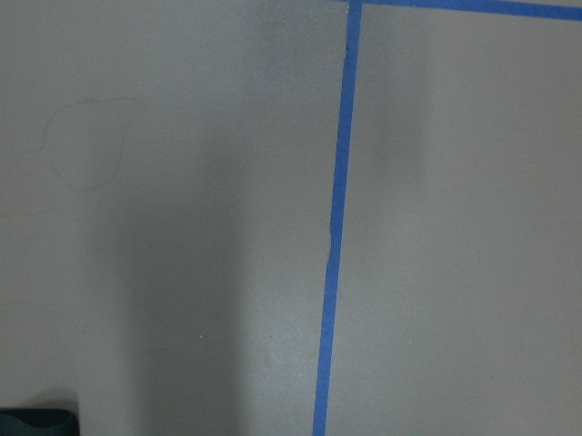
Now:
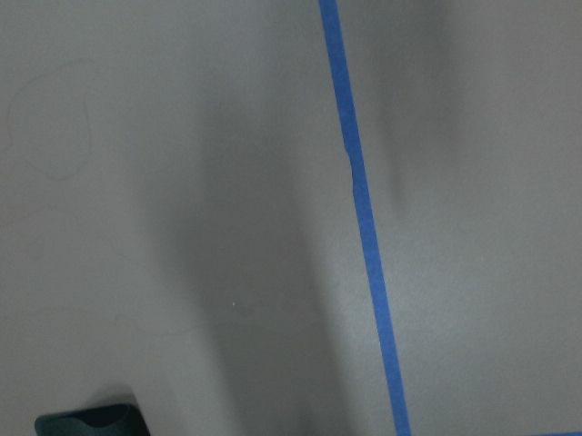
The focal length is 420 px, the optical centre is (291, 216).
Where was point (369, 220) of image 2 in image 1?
[333, 291]
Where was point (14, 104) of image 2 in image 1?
[54, 114]
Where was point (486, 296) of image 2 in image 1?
[407, 373]
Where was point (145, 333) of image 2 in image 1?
[109, 346]
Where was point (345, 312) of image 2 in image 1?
[294, 363]
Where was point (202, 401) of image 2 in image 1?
[142, 420]
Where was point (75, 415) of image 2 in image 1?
[9, 411]
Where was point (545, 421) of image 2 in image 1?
out of view
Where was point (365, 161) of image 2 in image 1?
[342, 244]
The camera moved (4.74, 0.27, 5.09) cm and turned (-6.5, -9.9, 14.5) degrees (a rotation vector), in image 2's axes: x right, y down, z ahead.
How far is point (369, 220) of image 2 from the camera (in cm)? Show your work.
Match in image 1: (333, 291)
Lens distortion: small
Corrected for the turn = (333, 291) rotated by (6.5, 9.9, -14.5) degrees = (419, 222)
Shift in x = 419 - 369 = 50 px
Pixels from centre = 419 - 291 = 128 px
Depth = (focal length × move right - pixels from centre × move ahead) / shift = (420 × 4.74 - 128 × 5.09) / 50 = (1990.8 - 651.52) / 50 = 1339.28 / 50 = 26.8 cm
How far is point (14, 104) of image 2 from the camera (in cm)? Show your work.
Match in image 1: (54, 114)
Lens distortion: small
Corrected for the turn = (54, 114) rotated by (6.5, 9.9, -14.5) degrees = (115, 124)
Shift in x = 115 - 14 = 101 px
Pixels from centre = 115 - 291 = -176 px
Depth = (focal length × move right - pixels from centre × move ahead) / shift = (420 × 4.74 - (-176) × 5.09) / 101 = (1990.8 - (-895.84)) / 101 = 2886.64 / 101 = 28.6 cm
